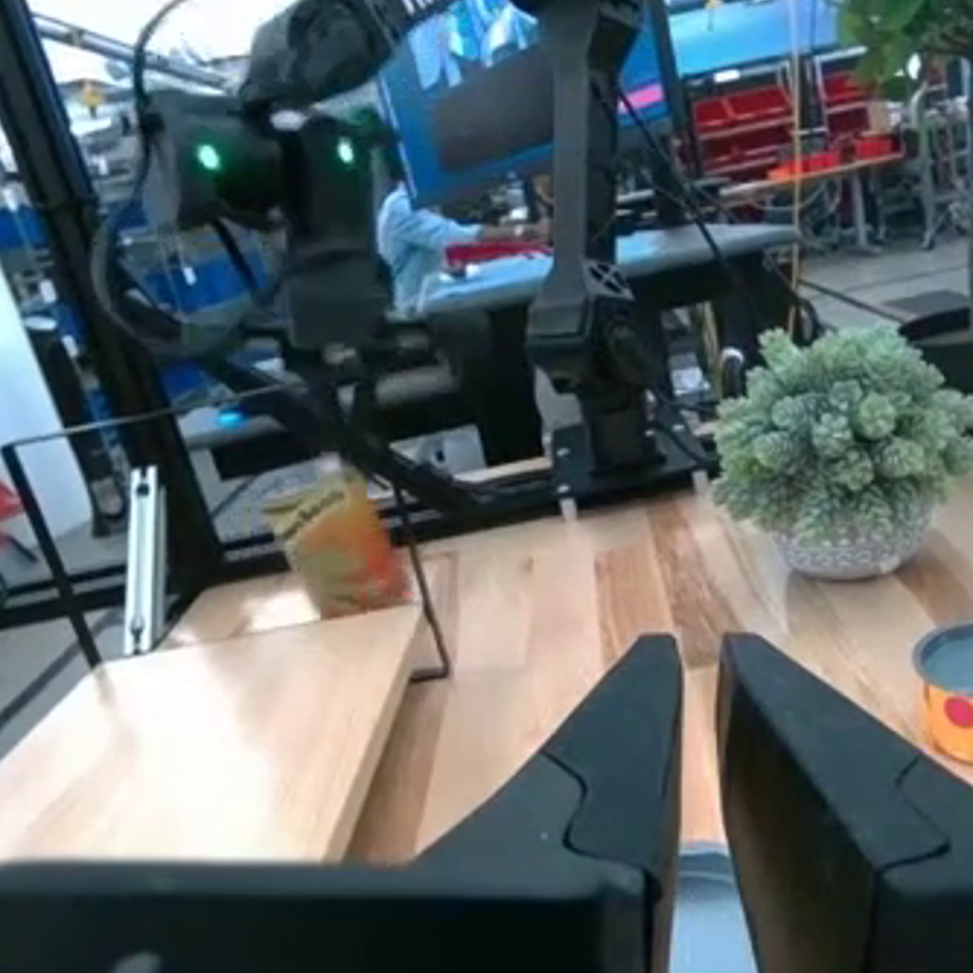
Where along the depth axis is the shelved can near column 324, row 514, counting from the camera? Approximately 57.9 centimetres.
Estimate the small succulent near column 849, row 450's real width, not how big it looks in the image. Approximately 13.4 centimetres.
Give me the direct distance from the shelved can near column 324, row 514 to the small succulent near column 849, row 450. Approximately 31.1 centimetres.
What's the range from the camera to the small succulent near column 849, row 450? Approximately 48.6 centimetres.
